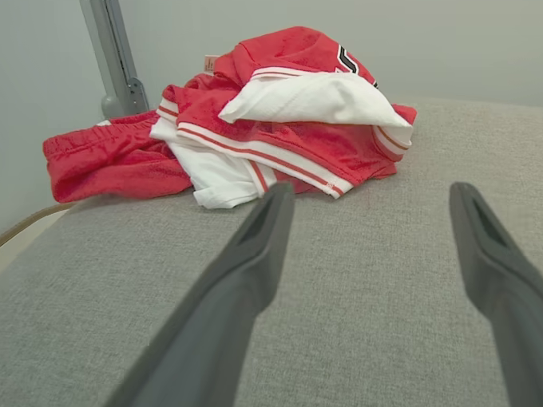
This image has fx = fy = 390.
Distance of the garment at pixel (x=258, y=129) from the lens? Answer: 12.2 in
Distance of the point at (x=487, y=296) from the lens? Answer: 2.9 in
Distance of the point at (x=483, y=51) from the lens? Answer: 26.3 in
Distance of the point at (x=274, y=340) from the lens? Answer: 9.0 in
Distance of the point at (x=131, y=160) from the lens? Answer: 14.1 in
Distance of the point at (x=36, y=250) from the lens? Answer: 13.0 in
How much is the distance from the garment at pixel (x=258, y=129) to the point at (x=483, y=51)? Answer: 23.4 in
